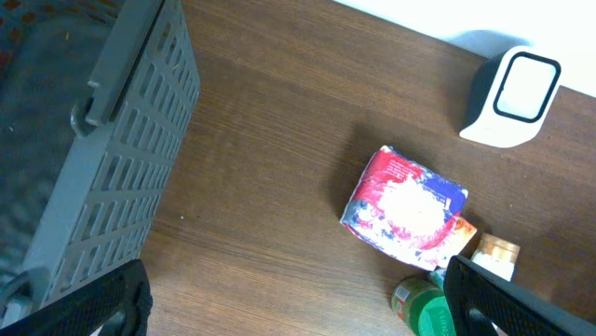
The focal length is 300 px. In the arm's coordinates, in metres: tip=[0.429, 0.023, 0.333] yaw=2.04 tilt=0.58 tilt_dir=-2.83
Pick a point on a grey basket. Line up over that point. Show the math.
Grey basket: at (100, 73)
Spot straight below the gripper: (274, 219)
Error right in the image ≈ -0.112 m
Error up in the image ≈ 0.098 m
Image right, in the arm's axes = (cos(yaw), sin(yaw)) = (cos(2.04), sin(2.04)) = (-0.452, 0.892)
Image up, in the arm's axes = (-sin(yaw), cos(yaw)) = (-0.892, -0.452)
Move = error right × image right + error up × image up = -0.112 × (-0.452, 0.892) + 0.098 × (-0.892, -0.452) = (-0.037, -0.144) m
New position = tip + move = (0.429, 0.023) + (-0.037, -0.144) = (0.392, -0.121) m
Length of the move = √((-0.037)² + (-0.144)²) = 0.149 m
Lined up to begin with (within 0.02 m)? 0.149 ≥ 0.02, so no
